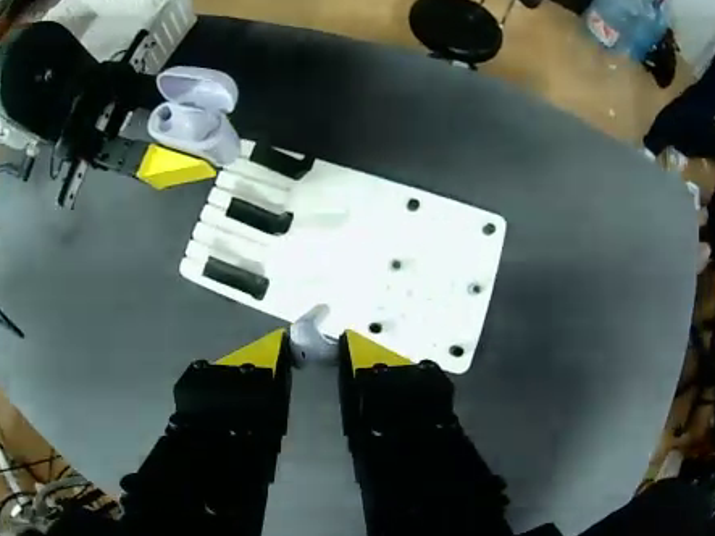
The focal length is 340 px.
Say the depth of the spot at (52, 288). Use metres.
0.311 metres
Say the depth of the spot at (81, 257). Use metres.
0.318 metres
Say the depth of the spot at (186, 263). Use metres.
0.315 metres
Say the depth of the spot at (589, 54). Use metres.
1.249 metres
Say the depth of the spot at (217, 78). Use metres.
0.136 metres
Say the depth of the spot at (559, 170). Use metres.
0.343 metres
